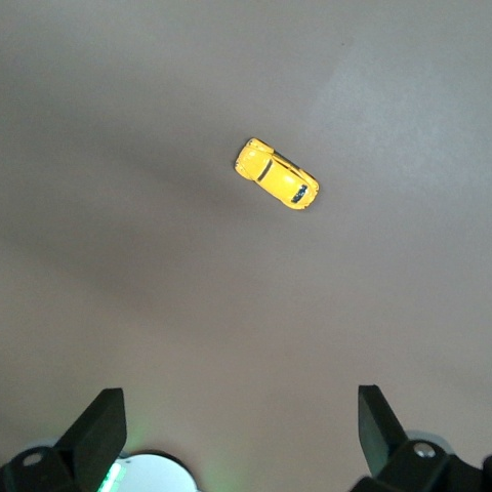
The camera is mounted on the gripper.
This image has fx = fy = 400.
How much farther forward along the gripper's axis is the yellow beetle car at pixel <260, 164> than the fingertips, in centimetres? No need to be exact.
32 cm.

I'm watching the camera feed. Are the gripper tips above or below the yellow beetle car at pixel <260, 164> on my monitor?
Below.

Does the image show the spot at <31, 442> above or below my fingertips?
Below.

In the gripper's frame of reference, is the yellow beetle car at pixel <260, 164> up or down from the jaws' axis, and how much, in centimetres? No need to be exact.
12 cm up.

